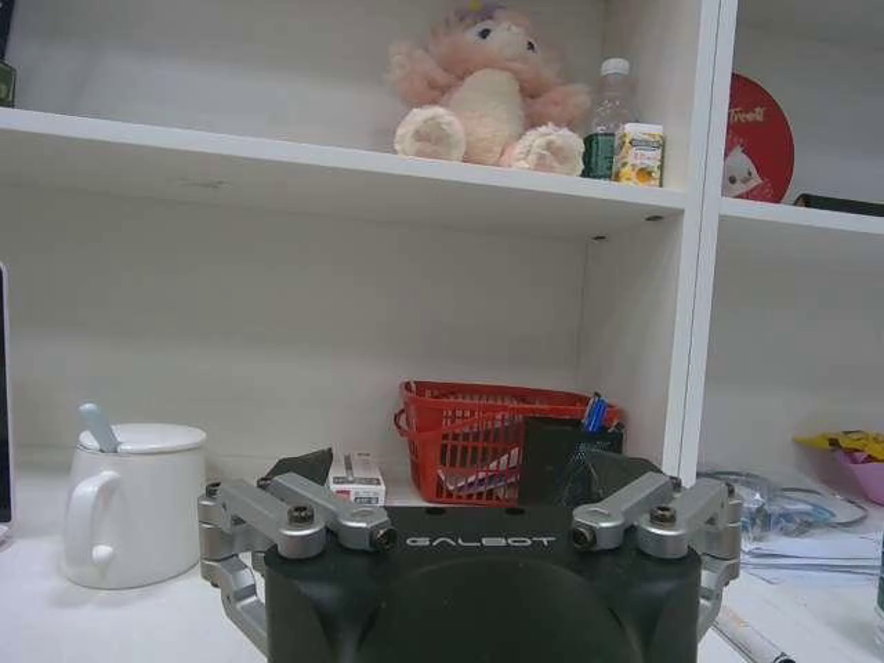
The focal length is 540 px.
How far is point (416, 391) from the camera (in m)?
0.72
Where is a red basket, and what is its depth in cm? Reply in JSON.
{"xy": [462, 428], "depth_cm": 56.4}
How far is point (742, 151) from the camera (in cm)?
71.5
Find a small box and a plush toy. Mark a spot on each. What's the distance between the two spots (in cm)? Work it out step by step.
Small box: pixel (640, 141), depth ~ 57.1 cm
Plush toy: pixel (492, 100), depth ~ 61.4 cm
Offset across the image ~ 16.5 cm
Depth offset = 61.4 - 57.1 = 4.3 cm
Straight-line distance = sqrt(offset across the image**2 + depth offset**2) = sqrt(16.5**2 + 4.3**2) = 17.1 cm
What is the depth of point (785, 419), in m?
0.82
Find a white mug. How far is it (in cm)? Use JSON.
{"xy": [130, 521], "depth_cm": 35.6}
